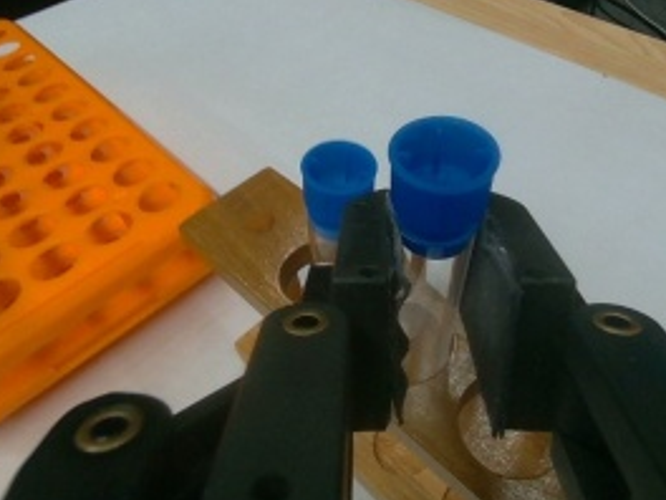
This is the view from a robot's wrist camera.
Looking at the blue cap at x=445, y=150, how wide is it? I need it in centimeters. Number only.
1.2
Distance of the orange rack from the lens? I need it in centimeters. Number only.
23.2
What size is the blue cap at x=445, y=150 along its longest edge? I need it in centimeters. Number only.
1.8
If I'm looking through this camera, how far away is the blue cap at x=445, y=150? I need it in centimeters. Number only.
7.0
